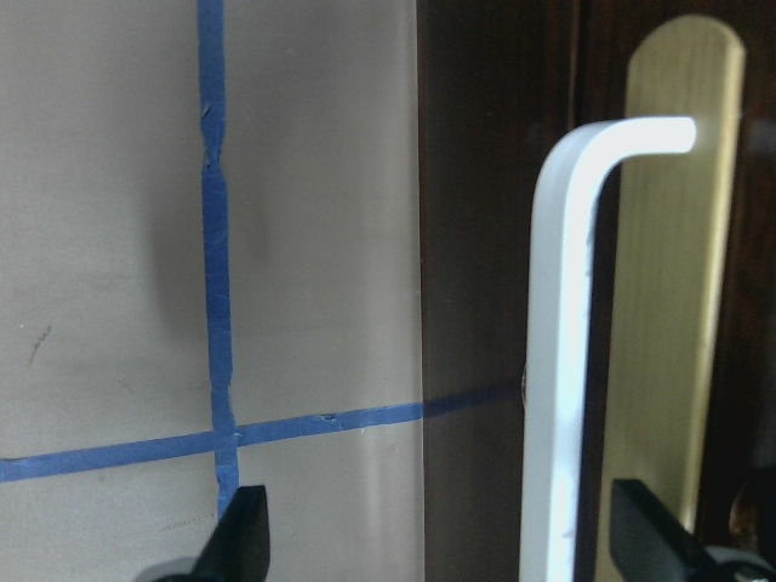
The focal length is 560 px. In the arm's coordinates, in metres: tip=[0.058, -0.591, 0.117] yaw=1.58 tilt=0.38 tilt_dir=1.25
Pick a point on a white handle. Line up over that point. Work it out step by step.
White handle: at (558, 365)
Going straight down, the gripper lands at: (329, 360)
Gap right in the image ≈ 0.012 m
Gap up in the image ≈ 0.049 m
Image right, in the arm's axes = (cos(yaw), sin(yaw)) = (cos(1.58), sin(1.58)) = (-0.009, 1.000)
Image up, in the arm's axes = (-sin(yaw), cos(yaw)) = (-1.000, -0.009)
Move = gap right × image right + gap up × image up = 0.012 × (-0.009, 1.000) + 0.049 × (-1.000, -0.009) = (-0.049, 0.012) m
Target = tip + move = (0.058, -0.591) + (-0.049, 0.012) = (0.009, -0.579) m
Distance to move = √((-0.049)² + 0.012²) = 0.050 m
Lined up to begin with (within 0.02 m)? 0.050 ≥ 0.02, so no
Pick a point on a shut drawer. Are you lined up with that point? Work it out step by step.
Shut drawer: at (479, 243)
Going straight down, the gripper lands at: (329, 360)
Gap right in the image ≈ 0.045 m
Gap up in the image ≈ 0.063 m
Image right, in the arm's axes = (cos(yaw), sin(yaw)) = (cos(1.58), sin(1.58)) = (-0.009, 1.000)
Image up, in the arm's axes = (-sin(yaw), cos(yaw)) = (-1.000, -0.009)
Move = gap right × image right + gap up × image up = 0.045 × (-0.009, 1.000) + 0.063 × (-1.000, -0.009) = (-0.063, 0.044) m
Target = tip + move = (0.058, -0.591) + (-0.063, 0.044) = (-0.005, -0.547) m
Distance to move = √((-0.063)² + 0.044²) = 0.077 m
Lined up (within 0.02 m)? 0.077 ≥ 0.02, so no
